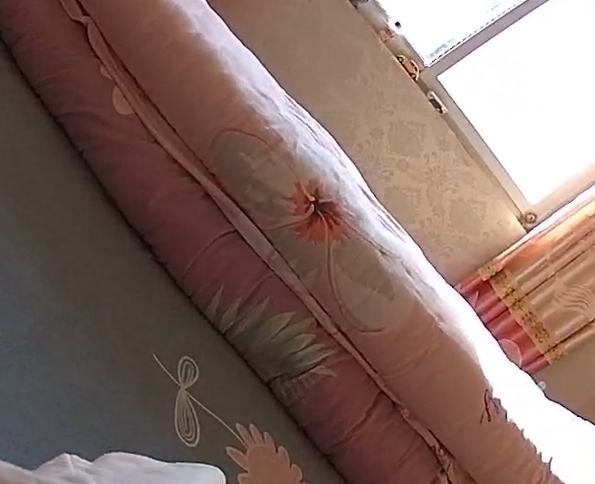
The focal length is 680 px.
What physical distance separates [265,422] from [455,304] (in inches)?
13.27

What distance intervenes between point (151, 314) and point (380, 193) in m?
1.71

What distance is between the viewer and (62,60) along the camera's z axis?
80.2cm

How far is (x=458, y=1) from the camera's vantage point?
7.611 feet

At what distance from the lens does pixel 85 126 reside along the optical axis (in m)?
0.80

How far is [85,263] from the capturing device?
0.68 m

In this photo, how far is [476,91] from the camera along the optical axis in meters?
2.36

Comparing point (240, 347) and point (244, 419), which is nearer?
point (244, 419)

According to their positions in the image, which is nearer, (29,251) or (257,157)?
(29,251)

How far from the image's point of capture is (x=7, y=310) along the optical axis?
20.85 inches

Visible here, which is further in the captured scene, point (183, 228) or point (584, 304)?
point (584, 304)

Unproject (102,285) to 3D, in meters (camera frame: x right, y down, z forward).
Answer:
(-0.201, 0.039, 0.676)

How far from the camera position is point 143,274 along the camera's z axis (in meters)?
0.77

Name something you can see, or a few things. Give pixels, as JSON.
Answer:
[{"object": "bright window", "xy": [558, 8]}]

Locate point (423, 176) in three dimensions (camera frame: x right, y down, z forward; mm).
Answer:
(433, -234, 2335)

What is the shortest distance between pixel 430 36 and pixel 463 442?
1.86 metres

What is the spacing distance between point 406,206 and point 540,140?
1.829 feet

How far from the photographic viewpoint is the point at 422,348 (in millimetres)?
807
